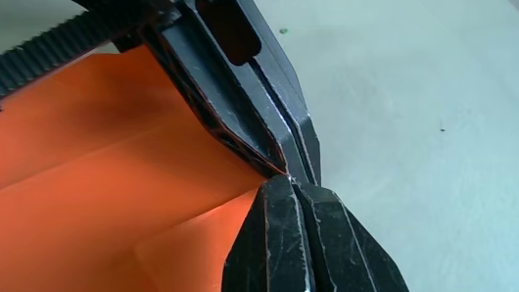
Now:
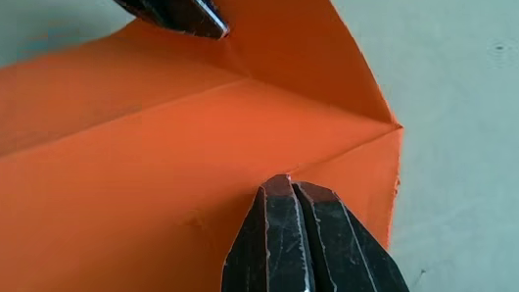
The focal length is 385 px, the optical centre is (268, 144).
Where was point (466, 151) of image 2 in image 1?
[393, 243]
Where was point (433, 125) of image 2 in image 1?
[367, 214]
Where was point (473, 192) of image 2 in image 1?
hidden
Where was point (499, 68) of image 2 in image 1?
[437, 159]
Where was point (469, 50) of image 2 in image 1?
[413, 138]
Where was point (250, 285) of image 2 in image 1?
on the gripper
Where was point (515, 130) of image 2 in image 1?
[440, 225]
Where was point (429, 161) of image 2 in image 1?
hidden
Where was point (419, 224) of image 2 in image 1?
out of view
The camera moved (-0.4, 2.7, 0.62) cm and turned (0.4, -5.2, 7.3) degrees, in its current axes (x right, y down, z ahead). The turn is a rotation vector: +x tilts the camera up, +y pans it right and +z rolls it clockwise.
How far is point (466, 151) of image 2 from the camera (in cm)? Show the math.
In image 1: (393, 243)
Lens distortion: small
Without the rotation = (393, 243) rotated by (-0.4, 5.2, -7.3) degrees = (445, 230)
Shift in y = 230 - 151 = 79 px
Pixels from centre = 230 - 144 = 86 px
Depth = (focal length × move down - pixels from centre × move ahead) / shift = (385 × 2.7 - 86 × 0.62) / 79 = (1039.5 - 53.32) / 79 = 986.18 / 79 = 12.5 cm
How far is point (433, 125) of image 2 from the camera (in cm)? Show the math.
In image 1: (367, 214)
Lens distortion: small
Without the rotation = (367, 214) rotated by (-0.4, 5.2, -7.3) degrees = (414, 203)
Shift in y = 203 - 125 = 78 px
Pixels from centre = 203 - 144 = 59 px
Depth = (focal length × move down - pixels from centre × move ahead) / shift = (385 × 2.7 - 59 × 0.62) / 78 = (1039.5 - 36.58) / 78 = 1002.92 / 78 = 12.9 cm
